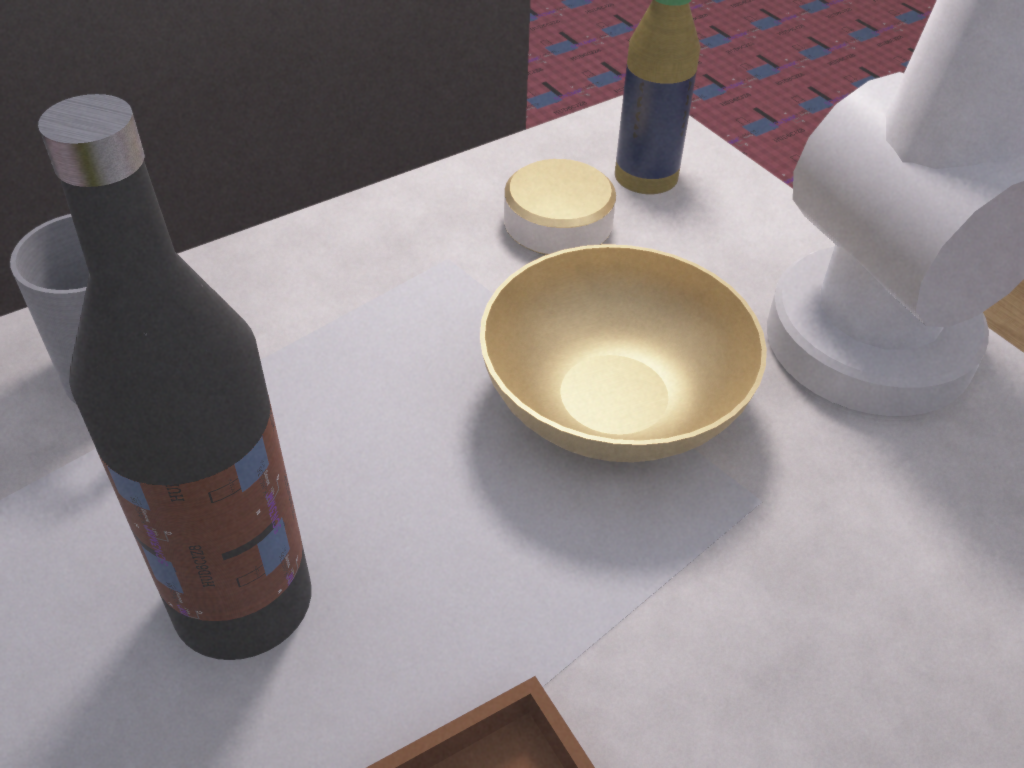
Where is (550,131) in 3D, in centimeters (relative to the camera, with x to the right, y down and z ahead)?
(3.4, -22.0, 88.0)

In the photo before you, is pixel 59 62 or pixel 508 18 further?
pixel 508 18

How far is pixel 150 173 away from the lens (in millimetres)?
938

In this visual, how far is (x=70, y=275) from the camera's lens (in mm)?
646

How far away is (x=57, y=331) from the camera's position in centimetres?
59.7

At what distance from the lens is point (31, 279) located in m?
0.615

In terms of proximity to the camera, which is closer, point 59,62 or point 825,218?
point 825,218

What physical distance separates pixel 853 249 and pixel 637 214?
0.223 meters

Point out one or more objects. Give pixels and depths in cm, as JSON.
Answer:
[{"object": "bottle", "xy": [175, 401], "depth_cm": 39.4}, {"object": "can", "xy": [558, 206], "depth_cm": 74.9}]

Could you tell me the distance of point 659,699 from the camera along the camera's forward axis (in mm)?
521

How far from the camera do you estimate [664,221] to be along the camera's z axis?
2.613 ft

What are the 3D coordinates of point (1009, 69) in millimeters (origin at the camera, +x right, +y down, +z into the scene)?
(255, -161, 518)

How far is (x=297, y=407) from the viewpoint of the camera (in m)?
0.653

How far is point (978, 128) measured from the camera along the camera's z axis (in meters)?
0.540

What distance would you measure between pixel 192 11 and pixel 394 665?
0.612 m

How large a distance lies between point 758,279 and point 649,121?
0.147 meters

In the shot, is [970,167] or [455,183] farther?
[455,183]

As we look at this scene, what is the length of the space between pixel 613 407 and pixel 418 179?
29.0 cm
